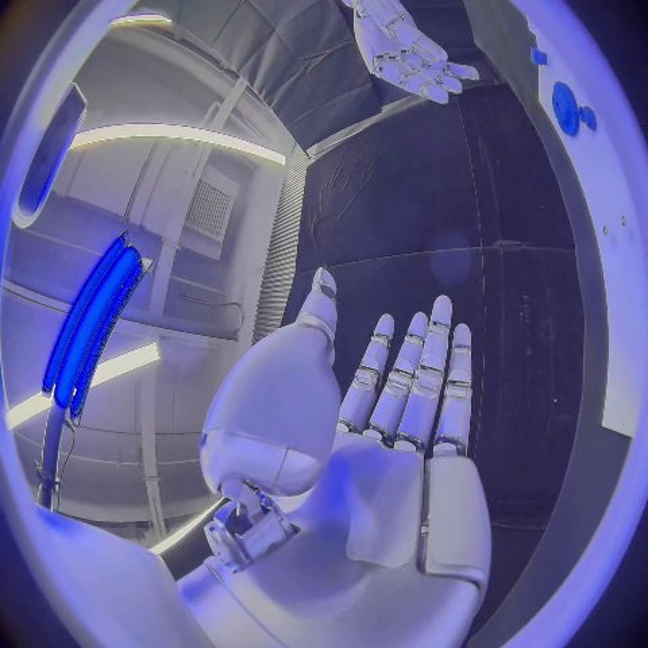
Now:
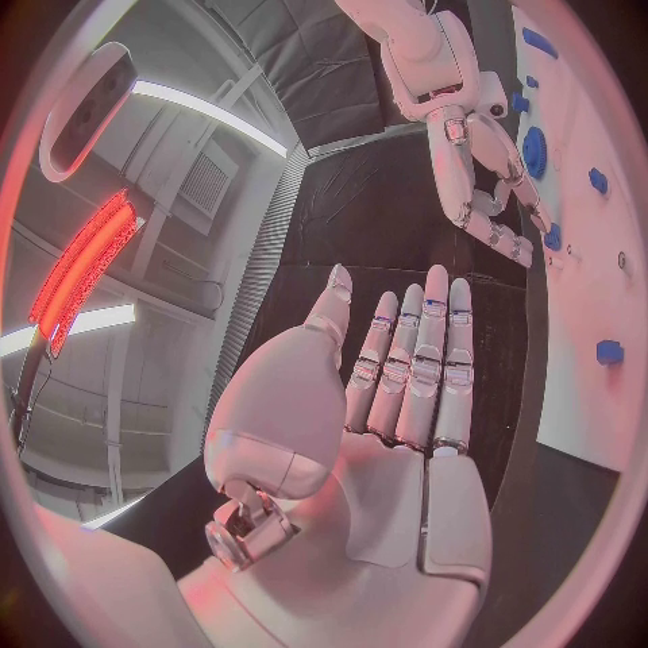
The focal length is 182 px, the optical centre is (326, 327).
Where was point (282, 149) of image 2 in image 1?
[280, 156]
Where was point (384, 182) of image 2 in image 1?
[391, 164]
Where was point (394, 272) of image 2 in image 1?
[417, 255]
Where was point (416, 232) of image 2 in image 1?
[435, 209]
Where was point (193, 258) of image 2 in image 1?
[209, 284]
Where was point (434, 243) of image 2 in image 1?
[455, 217]
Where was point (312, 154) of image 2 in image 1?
[311, 154]
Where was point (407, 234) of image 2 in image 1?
[425, 213]
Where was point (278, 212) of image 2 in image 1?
[286, 220]
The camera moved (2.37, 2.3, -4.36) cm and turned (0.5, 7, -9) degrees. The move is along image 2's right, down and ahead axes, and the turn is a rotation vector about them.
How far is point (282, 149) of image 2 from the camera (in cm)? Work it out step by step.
In image 1: (280, 156)
Lens distortion: too large to triangulate
Estimated depth ≈ 169.4 cm
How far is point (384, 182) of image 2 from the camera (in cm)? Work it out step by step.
In image 1: (391, 164)
Lens distortion: too large to triangulate
Estimated depth ≈ 86.3 cm
